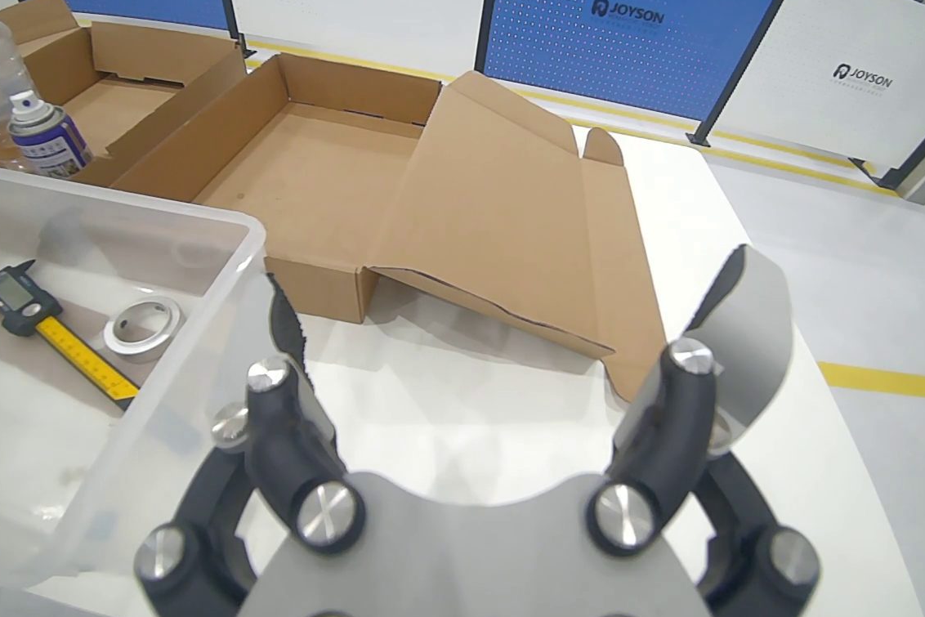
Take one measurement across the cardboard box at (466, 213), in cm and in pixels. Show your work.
Physical span ≈ 47.9 cm
Edge pixels: (172, 135), (646, 261)
Span in the image = √((646 - 172)² + (261 - 135)²) = 490 px
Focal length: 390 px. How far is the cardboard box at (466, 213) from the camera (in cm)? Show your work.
Depth = focal length · physical span / span in the image = 390 · 47.9 / 490 = 38.1 cm
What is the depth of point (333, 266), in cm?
27.3
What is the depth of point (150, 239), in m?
0.260
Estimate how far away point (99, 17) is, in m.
2.315
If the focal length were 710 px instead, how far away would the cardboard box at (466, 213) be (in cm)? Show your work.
Depth = focal length · physical span / span in the image = 710 · 47.9 / 490 = 69.4 cm
